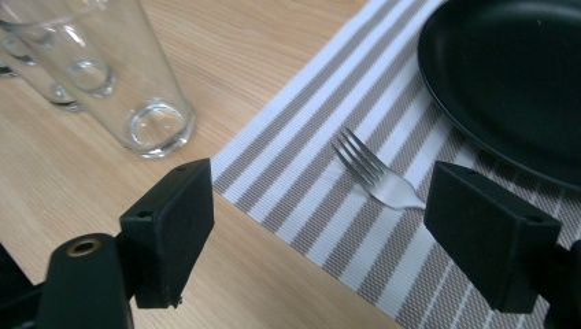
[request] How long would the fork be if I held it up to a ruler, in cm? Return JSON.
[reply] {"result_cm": 6.7}
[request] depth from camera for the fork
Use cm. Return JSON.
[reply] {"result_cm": 19.4}
